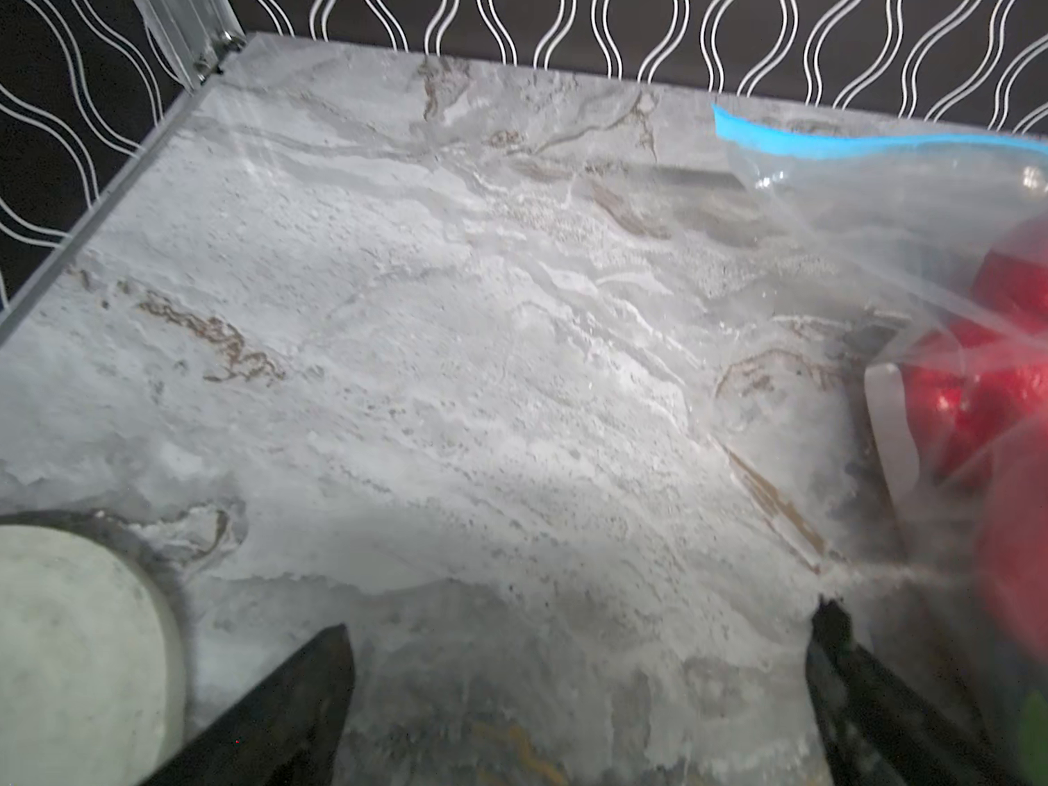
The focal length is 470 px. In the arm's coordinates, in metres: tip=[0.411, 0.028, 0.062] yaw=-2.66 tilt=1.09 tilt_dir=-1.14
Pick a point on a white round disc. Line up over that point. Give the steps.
White round disc: pixel (37, 646)
Going straight down, the gripper lands at: (561, 683)
Error right in the image ≈ -0.135 m
Error up in the image ≈ 0.006 m
Image right, in the arm's axes = (cos(yaw), sin(yaw)) = (cos(-2.66), sin(-2.66)) = (-0.886, -0.463)
Image up, in the arm's axes = (-sin(yaw), cos(yaw)) = (0.463, -0.886)
Move = error right · image right + error up · image up = -0.135 · (-0.886, -0.463) + 0.006 · (0.463, -0.886) = (0.122, 0.057) m
New position = tip + move = (0.411, 0.028) + (0.122, 0.057) = (0.533, 0.085) m
Length of the move = √(0.122² + 0.057²) = 0.135 m
Lined up to begin with (within 0.02 m)? 0.135 ≥ 0.02, so no
